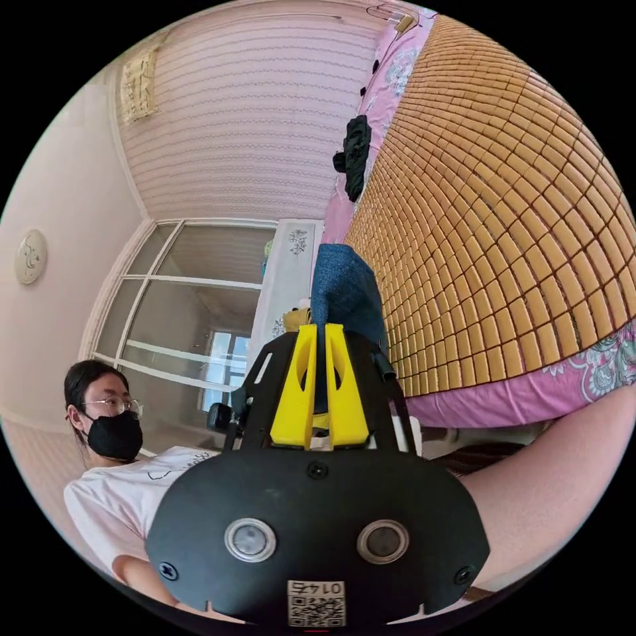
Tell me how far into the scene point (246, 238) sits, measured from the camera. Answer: 1.9 meters
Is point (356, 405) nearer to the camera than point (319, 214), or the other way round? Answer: point (356, 405)
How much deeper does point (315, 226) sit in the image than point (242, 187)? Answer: 0.5 meters
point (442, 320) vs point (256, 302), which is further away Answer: point (256, 302)
